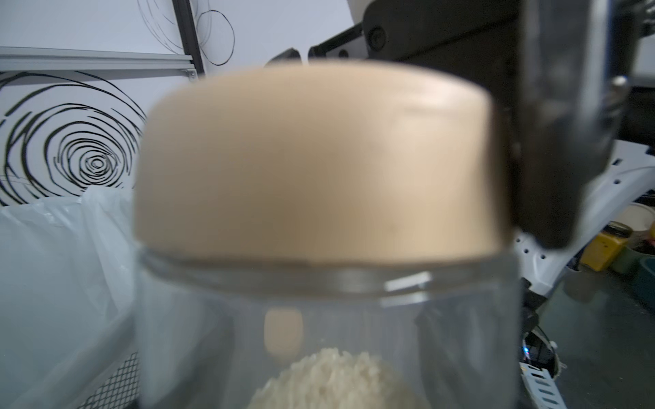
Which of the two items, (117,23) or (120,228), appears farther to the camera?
(117,23)

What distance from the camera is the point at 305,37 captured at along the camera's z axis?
0.55m

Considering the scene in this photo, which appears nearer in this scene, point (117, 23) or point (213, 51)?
point (117, 23)

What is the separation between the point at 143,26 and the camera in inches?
20.47

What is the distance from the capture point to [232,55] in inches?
24.43

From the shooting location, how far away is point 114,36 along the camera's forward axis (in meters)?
0.47

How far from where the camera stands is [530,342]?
1.285 ft

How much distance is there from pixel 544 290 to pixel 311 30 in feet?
2.11

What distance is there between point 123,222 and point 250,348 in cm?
25.0

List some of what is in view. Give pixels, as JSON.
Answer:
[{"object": "rice", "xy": [336, 378]}]

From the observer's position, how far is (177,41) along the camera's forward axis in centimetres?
60.1

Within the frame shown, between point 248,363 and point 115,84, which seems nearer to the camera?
point 248,363

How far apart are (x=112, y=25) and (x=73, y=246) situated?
477mm

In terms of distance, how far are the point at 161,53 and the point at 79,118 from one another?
0.23m

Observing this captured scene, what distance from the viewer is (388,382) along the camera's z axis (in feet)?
0.20

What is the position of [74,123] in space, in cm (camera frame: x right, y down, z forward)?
(-48.2, -15.2, 43.7)

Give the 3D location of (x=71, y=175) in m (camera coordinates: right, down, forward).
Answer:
(-0.495, -0.059, 0.443)

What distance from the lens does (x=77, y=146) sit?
0.45m
